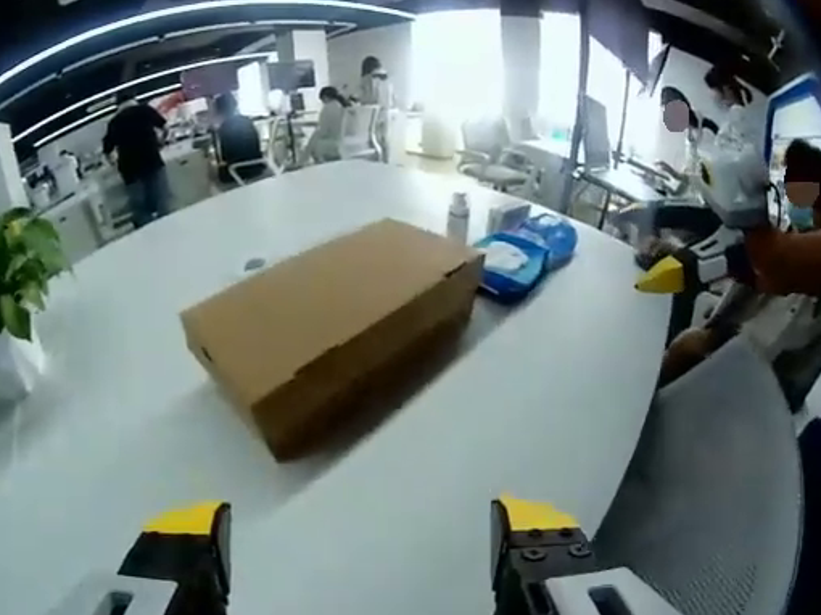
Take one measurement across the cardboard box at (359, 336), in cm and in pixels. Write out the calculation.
Real size ≈ 17.3 cm
Endpoints: (299, 255), (395, 384)
Apparent size = sqrt((395 - 299)^2 + (384 - 255)^2) = 161 px
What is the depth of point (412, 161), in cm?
404.7
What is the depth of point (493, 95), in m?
3.281
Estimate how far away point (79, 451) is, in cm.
28.4
